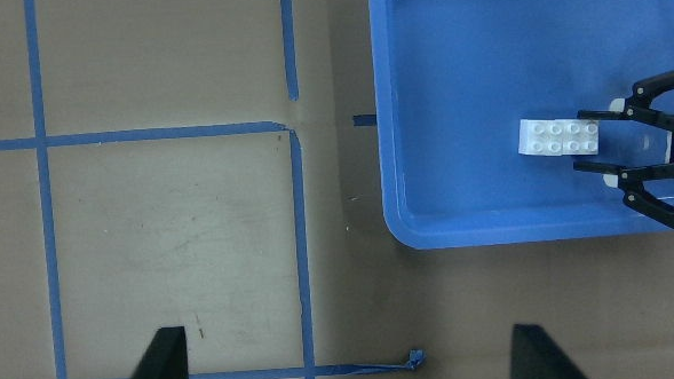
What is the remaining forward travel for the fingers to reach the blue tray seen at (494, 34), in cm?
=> Approximately 35 cm.
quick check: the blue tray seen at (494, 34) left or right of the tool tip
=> Pretty sure it's right.
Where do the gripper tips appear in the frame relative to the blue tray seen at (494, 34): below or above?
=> In the frame, the gripper tips are below the blue tray seen at (494, 34).
